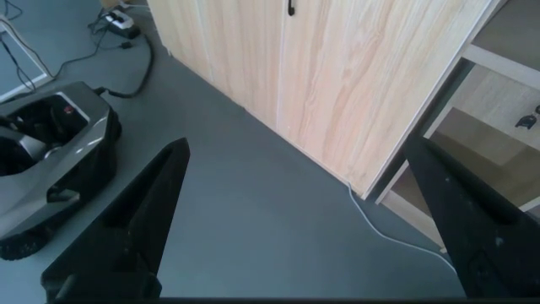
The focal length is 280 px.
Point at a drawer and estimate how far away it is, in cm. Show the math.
Location: (494, 98)
Edge pixels: (494, 126), (516, 82)
Apparent size = sqrt((516 - 494)**2 + (126 - 82)**2) = 49 px
Actual size ~ 10.4 cm
Distance from the camera = focal length * actual size / apparent size = 280 * 10.4 / 49 = 59.4 cm
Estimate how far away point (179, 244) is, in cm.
98.6
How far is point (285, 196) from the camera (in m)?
1.111
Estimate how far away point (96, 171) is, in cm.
104.5
